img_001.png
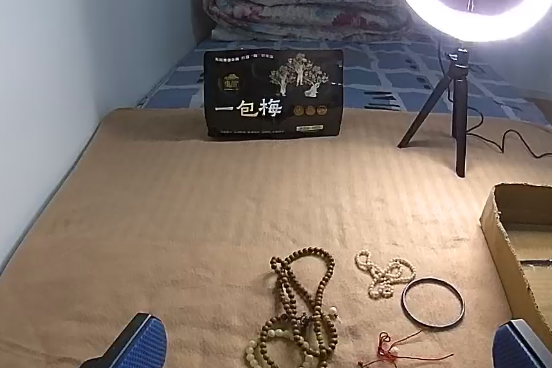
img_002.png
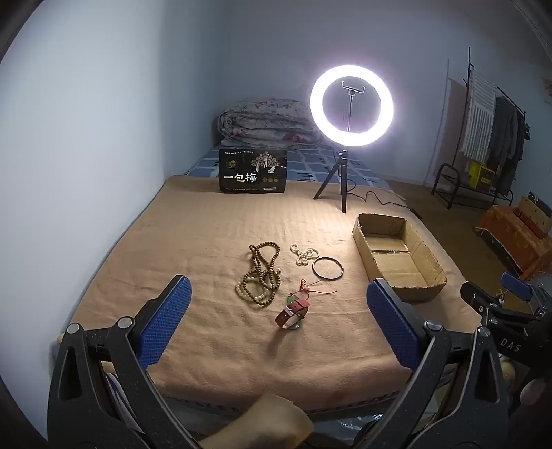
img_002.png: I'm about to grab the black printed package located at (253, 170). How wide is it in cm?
15.4 centimeters

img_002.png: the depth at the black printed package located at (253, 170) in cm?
71.1 centimeters

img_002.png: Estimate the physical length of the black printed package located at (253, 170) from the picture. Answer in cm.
23.5 centimeters

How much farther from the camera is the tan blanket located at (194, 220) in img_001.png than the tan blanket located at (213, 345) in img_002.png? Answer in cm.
21.0 centimeters

